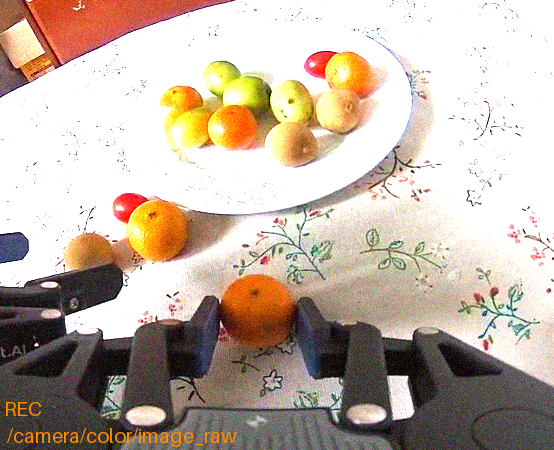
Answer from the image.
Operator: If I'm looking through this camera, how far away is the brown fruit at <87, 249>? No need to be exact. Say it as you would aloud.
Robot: nineteen centimetres
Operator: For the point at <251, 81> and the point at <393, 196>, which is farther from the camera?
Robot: the point at <251, 81>
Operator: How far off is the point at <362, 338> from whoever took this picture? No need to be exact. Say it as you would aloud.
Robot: nine centimetres
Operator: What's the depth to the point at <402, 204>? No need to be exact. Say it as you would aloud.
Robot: nineteen centimetres
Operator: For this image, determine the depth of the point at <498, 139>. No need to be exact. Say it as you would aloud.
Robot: twenty-one centimetres
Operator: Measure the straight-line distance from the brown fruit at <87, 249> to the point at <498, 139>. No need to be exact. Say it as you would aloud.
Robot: twenty-six centimetres
